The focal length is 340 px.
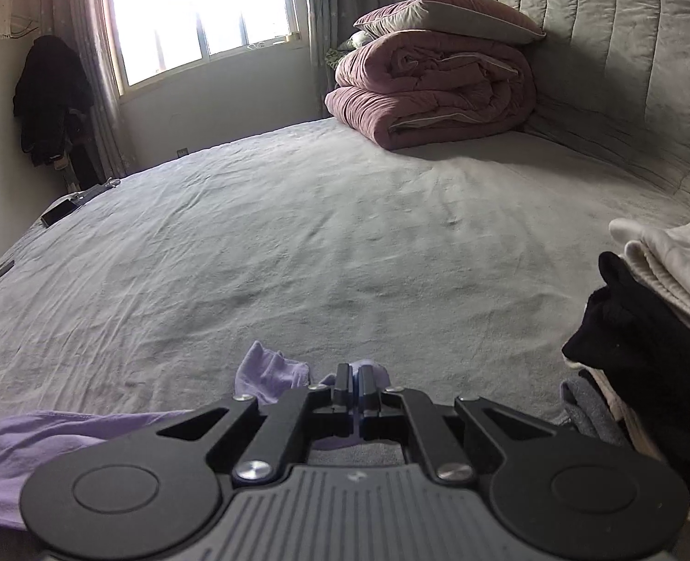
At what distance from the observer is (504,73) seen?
2.428ft

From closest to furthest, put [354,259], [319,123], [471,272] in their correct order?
1. [471,272]
2. [354,259]
3. [319,123]

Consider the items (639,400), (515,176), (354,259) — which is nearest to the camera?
(639,400)

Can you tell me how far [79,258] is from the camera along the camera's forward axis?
1.981 ft

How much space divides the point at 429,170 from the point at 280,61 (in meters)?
1.976

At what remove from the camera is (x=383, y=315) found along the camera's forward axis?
326 mm

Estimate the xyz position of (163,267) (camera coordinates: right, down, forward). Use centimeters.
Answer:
(-28.2, -2.2, 48.1)

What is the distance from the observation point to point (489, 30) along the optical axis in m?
0.672

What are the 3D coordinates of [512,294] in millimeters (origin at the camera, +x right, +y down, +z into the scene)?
(168, 14, 316)

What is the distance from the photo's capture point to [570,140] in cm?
66.6

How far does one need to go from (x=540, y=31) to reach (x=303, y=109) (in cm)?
180.2

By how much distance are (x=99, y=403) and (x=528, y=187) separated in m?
0.682

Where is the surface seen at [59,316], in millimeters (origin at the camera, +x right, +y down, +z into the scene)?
(-471, 56, 416)

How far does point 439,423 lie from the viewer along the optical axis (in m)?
0.074

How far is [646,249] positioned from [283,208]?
531 millimetres

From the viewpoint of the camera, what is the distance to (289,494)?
0.160 feet

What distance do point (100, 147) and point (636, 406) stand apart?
2.821 m

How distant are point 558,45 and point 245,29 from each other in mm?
2215

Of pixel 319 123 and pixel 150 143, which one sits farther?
pixel 150 143

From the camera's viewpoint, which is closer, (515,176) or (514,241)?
(514,241)

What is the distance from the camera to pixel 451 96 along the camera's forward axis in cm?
77.1

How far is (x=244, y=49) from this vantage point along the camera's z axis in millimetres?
1961

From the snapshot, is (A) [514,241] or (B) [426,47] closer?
(A) [514,241]
